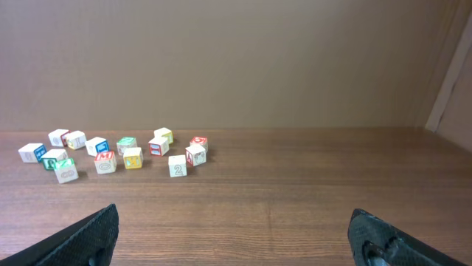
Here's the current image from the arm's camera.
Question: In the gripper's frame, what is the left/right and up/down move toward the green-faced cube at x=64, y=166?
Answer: 29.9 cm left and 15.6 cm down.

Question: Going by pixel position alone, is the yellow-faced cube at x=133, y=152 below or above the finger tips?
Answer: Above.

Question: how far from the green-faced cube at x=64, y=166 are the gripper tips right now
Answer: 43.8 cm.

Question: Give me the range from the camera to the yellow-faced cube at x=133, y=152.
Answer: 46.2 cm.

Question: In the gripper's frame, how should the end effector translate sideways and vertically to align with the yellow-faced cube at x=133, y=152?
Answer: 19.6 cm left and 15.6 cm down.

